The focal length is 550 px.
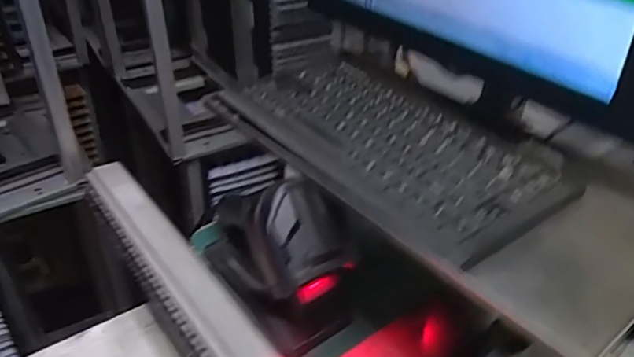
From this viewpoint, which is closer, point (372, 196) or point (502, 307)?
point (502, 307)

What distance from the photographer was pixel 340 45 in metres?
0.621

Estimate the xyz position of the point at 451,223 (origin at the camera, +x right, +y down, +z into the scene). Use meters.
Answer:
(0.091, 0.031, 0.370)

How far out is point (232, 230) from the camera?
1.754ft

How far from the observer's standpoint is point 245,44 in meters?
0.756

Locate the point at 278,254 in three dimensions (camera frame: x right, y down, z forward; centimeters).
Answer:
(-2.8, 5.6, 40.7)

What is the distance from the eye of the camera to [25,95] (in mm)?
897

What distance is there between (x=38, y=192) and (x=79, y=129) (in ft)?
1.388

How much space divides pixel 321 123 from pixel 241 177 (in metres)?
0.410

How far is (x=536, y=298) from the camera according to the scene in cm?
32.9

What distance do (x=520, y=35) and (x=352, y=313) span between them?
26.4cm

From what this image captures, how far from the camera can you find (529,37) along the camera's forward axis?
38.4cm

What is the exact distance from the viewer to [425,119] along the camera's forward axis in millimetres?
477

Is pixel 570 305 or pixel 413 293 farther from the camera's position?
pixel 413 293

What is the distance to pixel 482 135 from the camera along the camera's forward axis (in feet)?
1.494

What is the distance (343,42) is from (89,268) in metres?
0.843

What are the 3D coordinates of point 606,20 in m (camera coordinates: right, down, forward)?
(0.174, -0.095, 0.329)

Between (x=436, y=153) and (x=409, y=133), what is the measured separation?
35mm

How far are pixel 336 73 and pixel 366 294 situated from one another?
8.49 inches

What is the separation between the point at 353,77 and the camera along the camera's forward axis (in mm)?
535

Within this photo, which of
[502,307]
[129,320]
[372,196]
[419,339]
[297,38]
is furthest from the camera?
[297,38]

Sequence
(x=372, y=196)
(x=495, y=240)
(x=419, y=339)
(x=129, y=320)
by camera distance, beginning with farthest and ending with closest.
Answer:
(x=129, y=320) → (x=419, y=339) → (x=372, y=196) → (x=495, y=240)

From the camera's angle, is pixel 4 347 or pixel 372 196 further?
pixel 4 347
